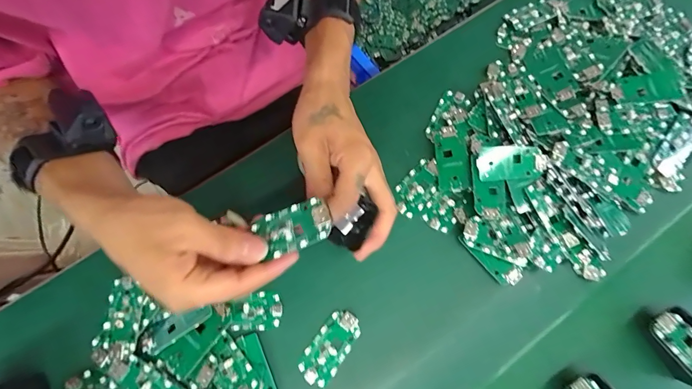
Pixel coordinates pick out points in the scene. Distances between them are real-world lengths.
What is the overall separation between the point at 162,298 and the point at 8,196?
1172 millimetres

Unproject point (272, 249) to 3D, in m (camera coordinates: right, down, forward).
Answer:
(-0.053, 0.039, 0.258)

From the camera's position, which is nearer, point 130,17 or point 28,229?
point 130,17

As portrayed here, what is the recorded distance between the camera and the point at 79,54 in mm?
347

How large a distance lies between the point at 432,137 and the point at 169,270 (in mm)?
264

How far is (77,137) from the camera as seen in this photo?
0.27 m

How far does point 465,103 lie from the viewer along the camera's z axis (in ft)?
1.24

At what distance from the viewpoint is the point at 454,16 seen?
0.80 m

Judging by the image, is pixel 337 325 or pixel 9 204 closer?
pixel 337 325

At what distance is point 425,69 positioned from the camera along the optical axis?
0.39 meters

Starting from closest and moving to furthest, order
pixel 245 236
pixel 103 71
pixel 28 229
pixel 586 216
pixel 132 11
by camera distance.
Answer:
pixel 245 236 → pixel 132 11 → pixel 586 216 → pixel 103 71 → pixel 28 229

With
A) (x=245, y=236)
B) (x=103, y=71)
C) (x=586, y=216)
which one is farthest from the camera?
(x=103, y=71)

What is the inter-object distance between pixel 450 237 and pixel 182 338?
0.833ft

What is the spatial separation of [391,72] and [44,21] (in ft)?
1.00

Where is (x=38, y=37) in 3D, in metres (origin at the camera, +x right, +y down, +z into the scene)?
(-0.266, -0.136, 0.312)

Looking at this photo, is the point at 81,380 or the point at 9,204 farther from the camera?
the point at 9,204

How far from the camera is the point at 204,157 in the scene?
1.453 feet

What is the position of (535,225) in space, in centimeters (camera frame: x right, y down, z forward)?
(17.6, 2.9, 33.6)

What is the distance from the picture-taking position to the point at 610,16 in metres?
0.40

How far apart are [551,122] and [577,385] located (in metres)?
0.24

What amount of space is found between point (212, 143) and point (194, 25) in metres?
0.13

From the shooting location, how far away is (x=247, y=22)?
0.40 metres

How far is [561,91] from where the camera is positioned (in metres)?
0.36
